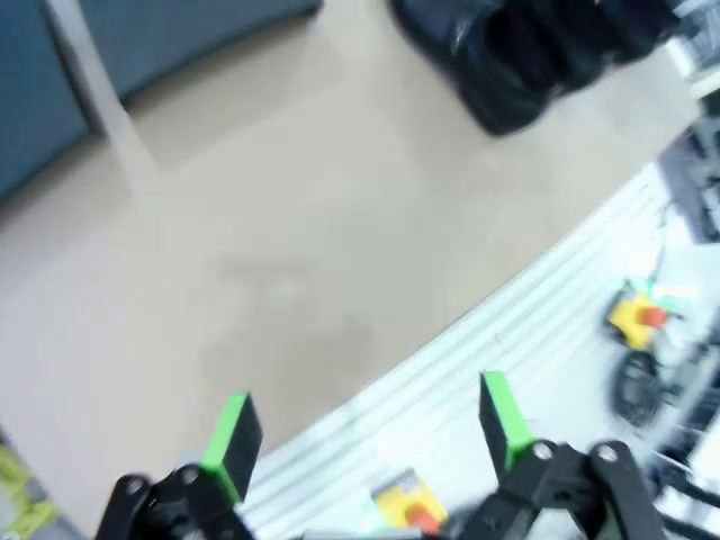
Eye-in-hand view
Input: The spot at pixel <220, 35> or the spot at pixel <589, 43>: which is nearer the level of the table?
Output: The spot at pixel <220, 35> is lower.
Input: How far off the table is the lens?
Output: The camera is at 393 mm.
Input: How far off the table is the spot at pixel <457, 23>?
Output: It's 69 mm up.
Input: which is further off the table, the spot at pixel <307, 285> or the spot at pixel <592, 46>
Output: It's the spot at pixel <592, 46>.
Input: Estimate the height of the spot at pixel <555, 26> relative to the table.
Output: It's 82 mm up.
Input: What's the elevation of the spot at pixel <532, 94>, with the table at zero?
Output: Its height is 84 mm.
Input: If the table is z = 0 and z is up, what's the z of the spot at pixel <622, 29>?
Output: It's 69 mm up.
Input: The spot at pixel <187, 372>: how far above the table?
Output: It's 0 mm up.
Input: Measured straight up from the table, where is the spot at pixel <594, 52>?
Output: It's 91 mm up.
